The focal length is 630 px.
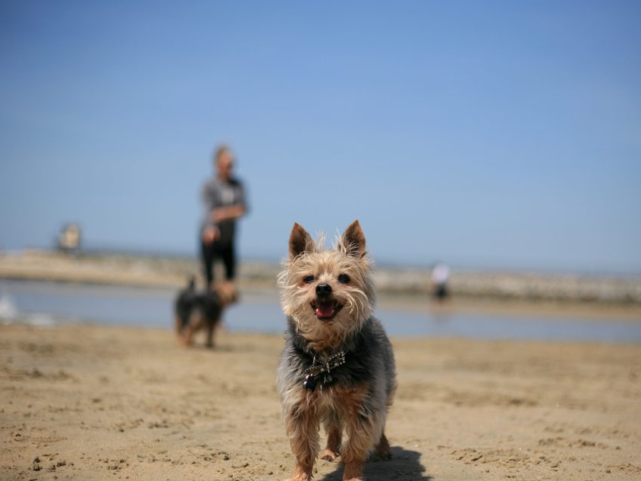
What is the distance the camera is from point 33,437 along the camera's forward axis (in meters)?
5.10

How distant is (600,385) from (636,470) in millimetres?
4584

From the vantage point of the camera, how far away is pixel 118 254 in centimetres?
5293

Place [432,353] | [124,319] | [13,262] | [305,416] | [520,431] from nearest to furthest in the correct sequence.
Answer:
[305,416] → [520,431] → [432,353] → [124,319] → [13,262]

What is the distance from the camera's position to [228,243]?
10857 millimetres

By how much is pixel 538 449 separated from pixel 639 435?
1.35 m

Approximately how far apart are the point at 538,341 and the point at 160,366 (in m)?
10.2

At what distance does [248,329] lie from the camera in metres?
15.3

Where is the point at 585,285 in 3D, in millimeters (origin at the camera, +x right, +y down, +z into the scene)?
(18758, 3204, 43734)

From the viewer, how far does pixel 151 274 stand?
36.1 meters

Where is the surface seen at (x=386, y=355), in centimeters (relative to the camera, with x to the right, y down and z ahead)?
(53, 92, 500)

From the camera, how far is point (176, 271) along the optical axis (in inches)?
1568

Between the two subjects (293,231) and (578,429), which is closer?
(293,231)

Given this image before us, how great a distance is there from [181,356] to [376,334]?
6015 millimetres

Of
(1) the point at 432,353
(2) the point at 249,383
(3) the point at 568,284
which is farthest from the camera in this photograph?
(3) the point at 568,284

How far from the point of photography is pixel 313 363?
14.6 ft

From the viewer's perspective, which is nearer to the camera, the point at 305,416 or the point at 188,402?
the point at 305,416

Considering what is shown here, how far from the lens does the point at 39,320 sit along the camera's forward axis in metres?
13.2

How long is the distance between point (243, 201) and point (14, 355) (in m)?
4.34

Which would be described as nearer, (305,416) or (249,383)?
(305,416)

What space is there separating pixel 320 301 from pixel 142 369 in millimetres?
5096

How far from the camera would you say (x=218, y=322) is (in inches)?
443

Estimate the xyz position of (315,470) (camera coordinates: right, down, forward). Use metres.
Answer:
(-0.03, 1.79, 4.86)
